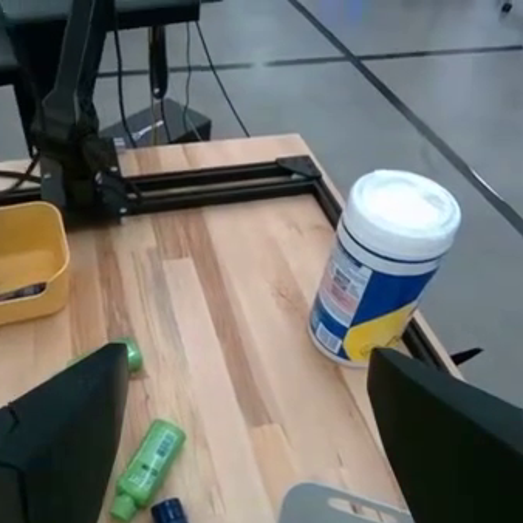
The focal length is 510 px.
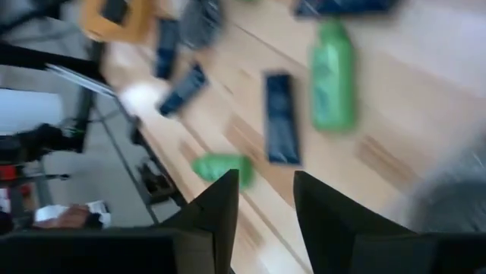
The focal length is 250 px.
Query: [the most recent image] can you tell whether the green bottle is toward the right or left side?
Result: right
